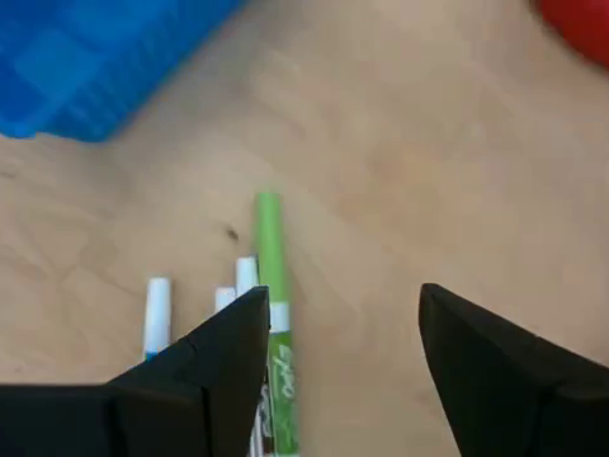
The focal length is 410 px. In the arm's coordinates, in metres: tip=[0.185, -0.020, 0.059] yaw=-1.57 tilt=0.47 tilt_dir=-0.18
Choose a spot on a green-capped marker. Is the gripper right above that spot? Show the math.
Green-capped marker: pixel (270, 272)
Spot straight below the gripper: (310, 290)
Error right in the picture: about -0.018 m
Error up in the picture: about 0.008 m
Picture right, in the arm's axes = (cos(yaw), sin(yaw)) = (cos(-1.57), sin(-1.57)) = (0.001, -1.000)
Picture up, in the arm's axes = (-sin(yaw), cos(yaw)) = (1.000, 0.001)
Move = error right * picture right + error up * picture up = -0.018 * (0.001, -1.000) + 0.008 * (1.000, 0.001) = (0.008, 0.018) m
New position = tip + move = (0.185, -0.020) + (0.008, 0.018) = (0.193, -0.002) m
Length of the move = sqrt(0.008^2 + 0.018^2) = 0.01970 m
Lined up (within 0.02 m)? 0.01970 < 0.02, so yes
